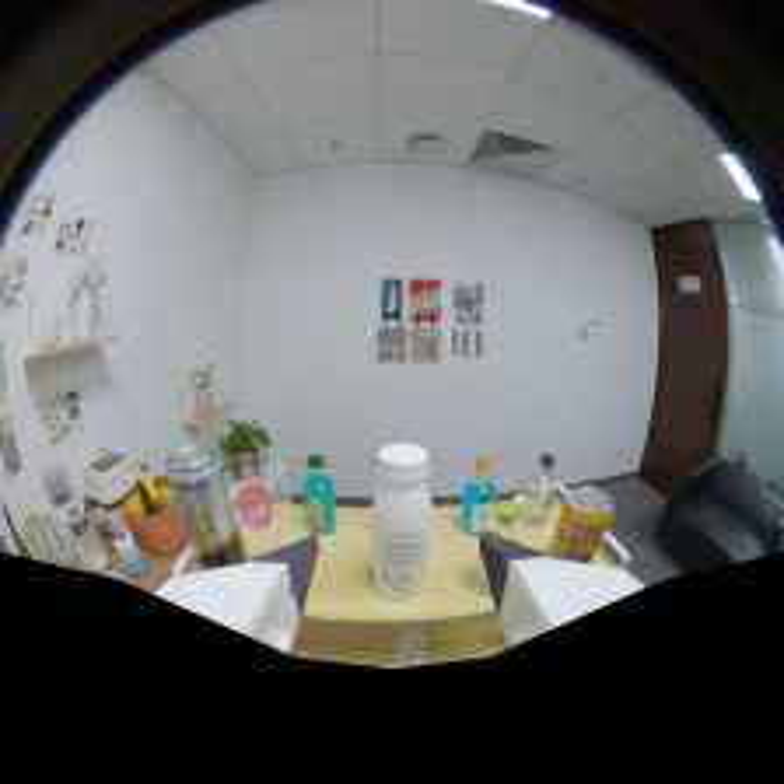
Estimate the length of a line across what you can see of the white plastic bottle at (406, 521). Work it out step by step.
Actual size ≈ 4.8 cm
Edges: (372, 521), (432, 521)
Size in pixels = 432 - 372 = 60 px
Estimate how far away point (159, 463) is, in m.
1.014
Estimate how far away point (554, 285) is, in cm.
194.7
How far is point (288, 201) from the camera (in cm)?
177.3
